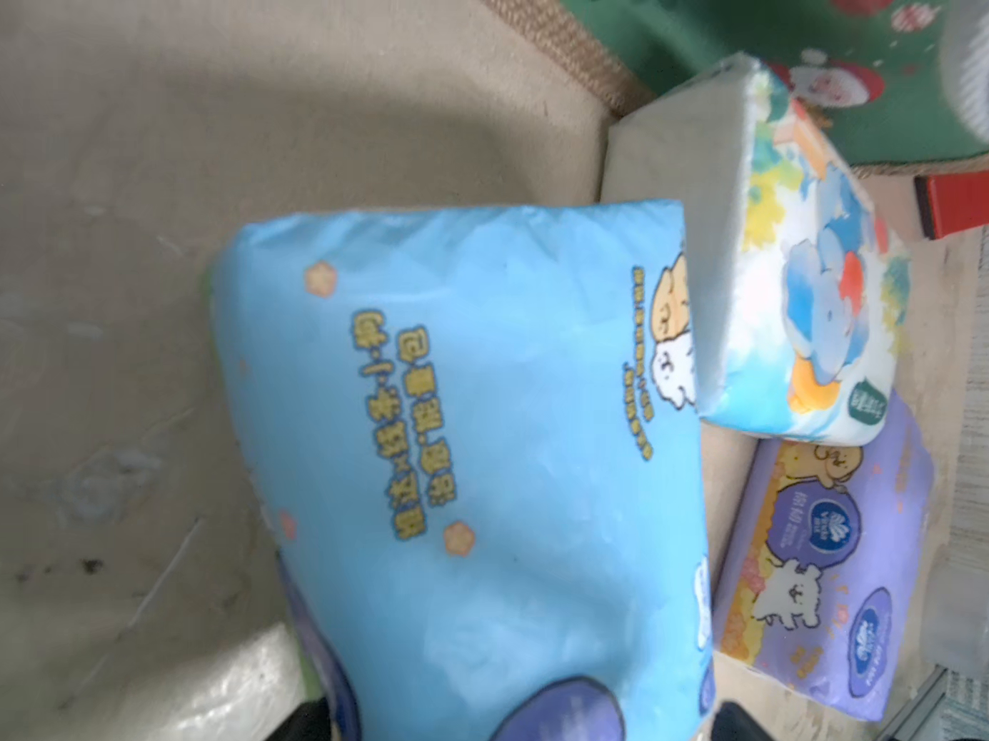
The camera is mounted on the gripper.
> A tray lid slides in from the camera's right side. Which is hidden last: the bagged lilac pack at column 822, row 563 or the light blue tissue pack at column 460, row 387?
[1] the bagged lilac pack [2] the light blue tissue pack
2
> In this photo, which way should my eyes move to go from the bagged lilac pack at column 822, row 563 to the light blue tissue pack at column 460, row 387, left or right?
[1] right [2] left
2
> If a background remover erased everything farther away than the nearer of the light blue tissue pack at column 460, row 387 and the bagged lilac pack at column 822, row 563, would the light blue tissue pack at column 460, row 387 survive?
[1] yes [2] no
1
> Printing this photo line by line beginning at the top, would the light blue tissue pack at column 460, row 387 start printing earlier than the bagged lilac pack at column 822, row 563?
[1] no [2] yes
2
